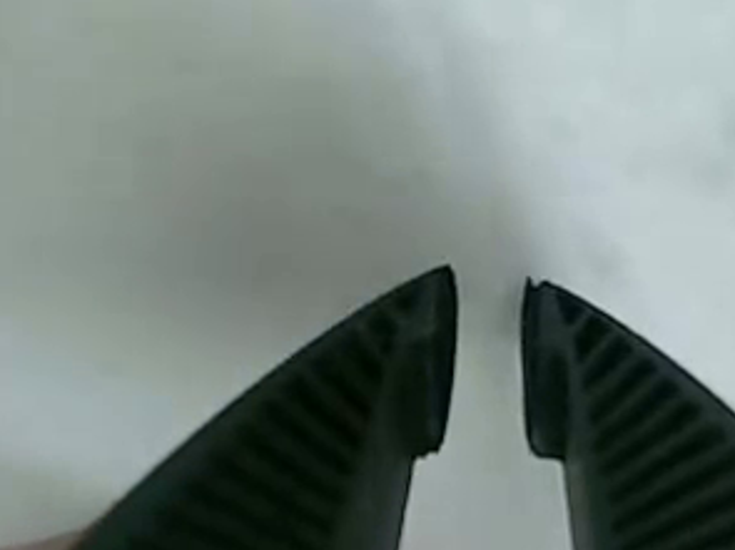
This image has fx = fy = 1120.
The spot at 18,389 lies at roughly 0.168 m from the camera.
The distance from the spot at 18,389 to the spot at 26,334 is 0.009 m.
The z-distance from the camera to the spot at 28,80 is 0.147 m.
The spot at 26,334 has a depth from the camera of 0.164 m.
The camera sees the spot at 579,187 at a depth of 0.138 m.
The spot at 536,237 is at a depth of 0.142 m.
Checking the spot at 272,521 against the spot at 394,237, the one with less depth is the spot at 272,521.
